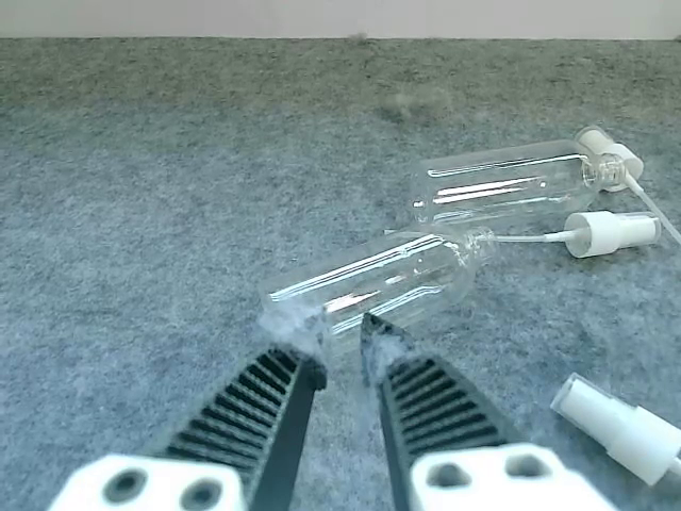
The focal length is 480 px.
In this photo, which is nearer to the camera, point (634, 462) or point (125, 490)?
point (125, 490)

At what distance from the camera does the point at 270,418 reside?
0.311 feet

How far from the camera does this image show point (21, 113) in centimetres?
36.3

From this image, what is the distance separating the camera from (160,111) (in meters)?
0.358

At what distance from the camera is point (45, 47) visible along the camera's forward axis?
0.433 meters

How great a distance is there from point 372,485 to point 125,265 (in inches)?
6.75

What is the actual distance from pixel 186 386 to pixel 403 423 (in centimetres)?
14.6

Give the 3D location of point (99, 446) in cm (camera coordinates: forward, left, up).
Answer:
(19.6, 9.9, -7.8)

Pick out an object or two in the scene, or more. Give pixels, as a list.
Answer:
- clear bottle [372, 279]

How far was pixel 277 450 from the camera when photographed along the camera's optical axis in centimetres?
9.0

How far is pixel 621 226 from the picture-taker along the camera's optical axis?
0.240m

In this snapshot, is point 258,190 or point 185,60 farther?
point 185,60

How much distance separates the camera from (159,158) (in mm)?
321

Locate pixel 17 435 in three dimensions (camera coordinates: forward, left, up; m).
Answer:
(0.200, 0.135, -0.076)

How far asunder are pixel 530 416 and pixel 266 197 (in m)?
0.185

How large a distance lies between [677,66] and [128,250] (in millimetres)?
419

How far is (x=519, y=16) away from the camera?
39.8cm

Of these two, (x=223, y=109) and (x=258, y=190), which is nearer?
(x=258, y=190)
